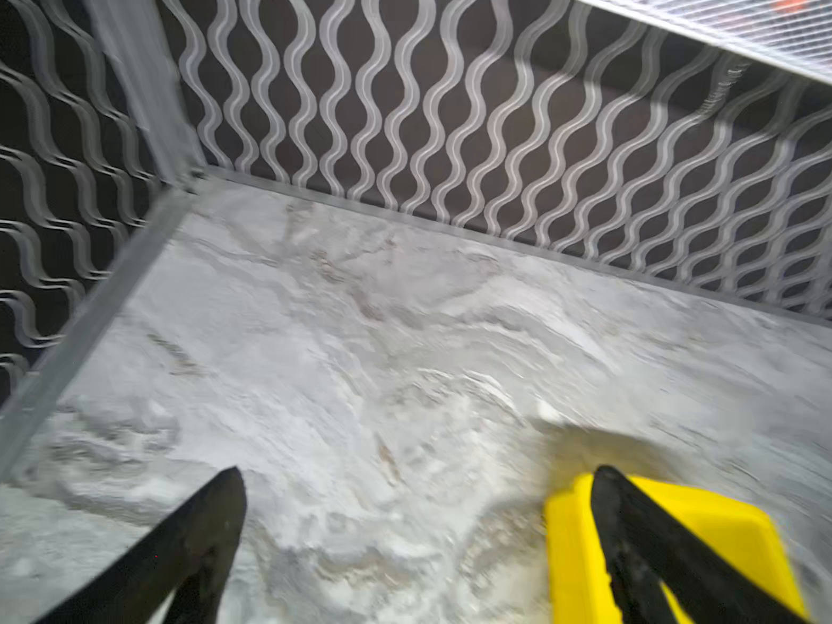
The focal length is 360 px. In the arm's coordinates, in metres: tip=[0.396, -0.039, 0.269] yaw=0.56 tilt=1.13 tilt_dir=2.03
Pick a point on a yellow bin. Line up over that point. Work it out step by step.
Yellow bin: at (735, 527)
Spot straight below the gripper: (354, 553)
Gap right in the picture ≈ 0.330 m
Gap up in the picture ≈ 0.015 m
Picture right, in the arm's axes = (cos(yaw), sin(yaw)) = (cos(0.56), sin(0.56)) = (0.847, 0.531)
Picture up, in the arm's axes = (-sin(yaw), cos(yaw)) = (-0.531, 0.847)
Move = gap right × picture right + gap up × picture up = 0.330 × (0.847, 0.531) + 0.015 × (-0.531, 0.847) = (0.272, 0.188) m
New position = tip + move = (0.396, -0.039) + (0.272, 0.188) = (0.668, 0.149) m
Distance to move = √(0.272² + 0.188²) = 0.331 m
Lined up already (within 0.02 m)? 0.331 ≥ 0.02, so no
